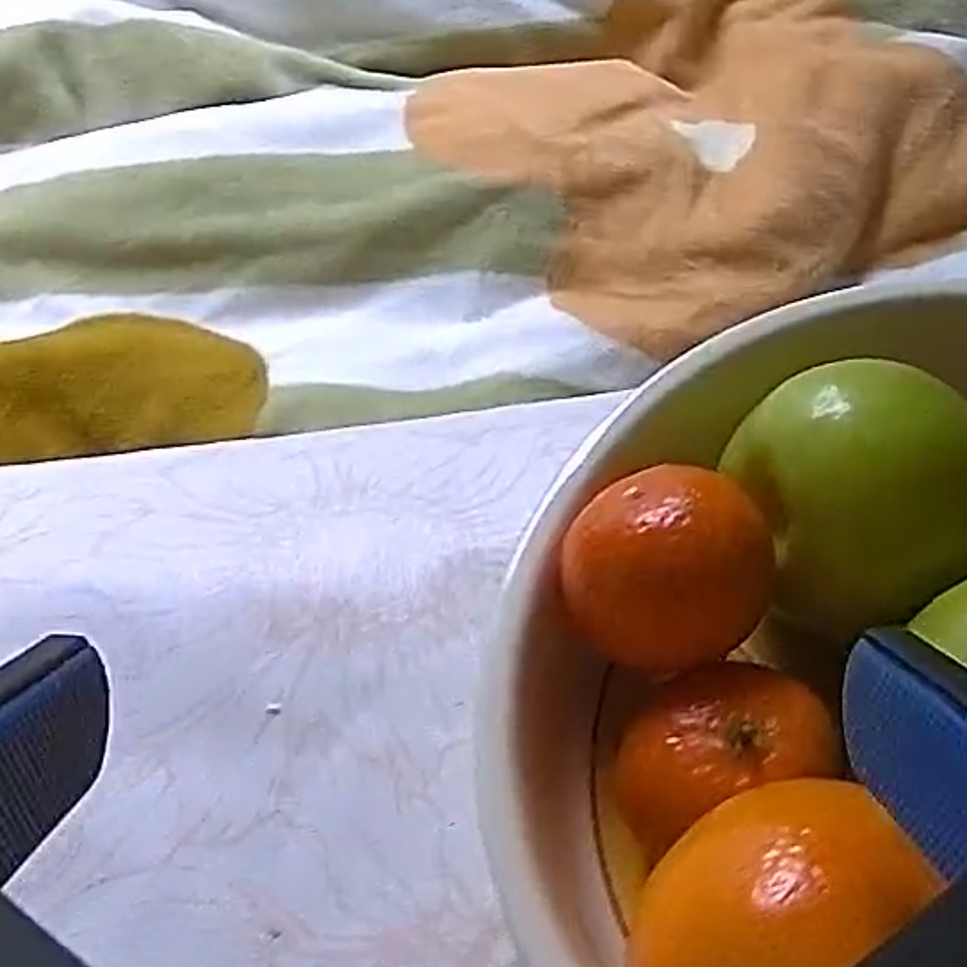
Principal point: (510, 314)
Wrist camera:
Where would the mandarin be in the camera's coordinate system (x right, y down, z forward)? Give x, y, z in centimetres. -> 3.2, 3.6, 21.8
